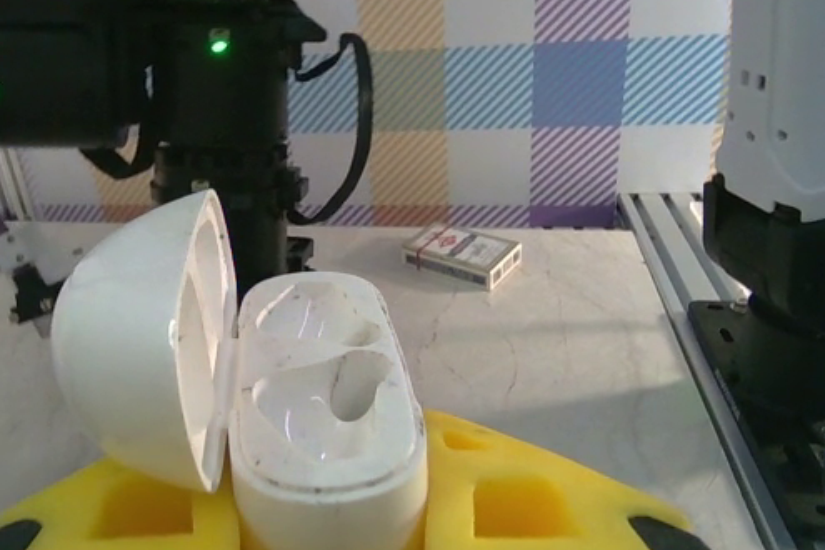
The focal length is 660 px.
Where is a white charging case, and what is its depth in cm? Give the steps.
Position in the image: (329, 444)
Edge pixels: (107, 239), (416, 541)
Apparent size = sqrt((416 - 107)^2 + (541 - 239)^2) = 432 px
Real size ≈ 4.5 cm
Distance = focal length * real size / apparent size = 660 * 4.5 / 432 = 6.9 cm
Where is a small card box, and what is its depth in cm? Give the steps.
Position in the image: (462, 255)
Edge pixels: (406, 242), (513, 268)
Apparent size = sqrt((513 - 406)^2 + (268 - 242)^2) = 110 px
Real size ≈ 9.6 cm
Distance = focal length * real size / apparent size = 660 * 9.6 / 110 = 57.6 cm
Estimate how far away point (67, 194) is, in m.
0.84
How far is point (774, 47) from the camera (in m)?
0.30
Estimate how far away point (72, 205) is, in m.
0.85
